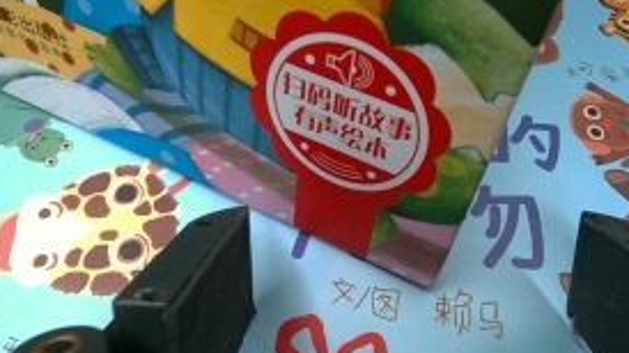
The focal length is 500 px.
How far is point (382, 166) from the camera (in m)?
0.08
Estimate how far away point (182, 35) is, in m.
0.09
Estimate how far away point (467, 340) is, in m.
0.10
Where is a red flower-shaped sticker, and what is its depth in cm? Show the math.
Position in the image: (350, 118)
Endpoints: (315, 17), (384, 206)
Apparent span = sqrt((384 - 315)^2 + (206 - 17)^2) = 201 px
Physical span: about 3.2 cm
Depth = focal length * physical span / apparent span = 500 * 3.2 / 201 = 8.0 cm
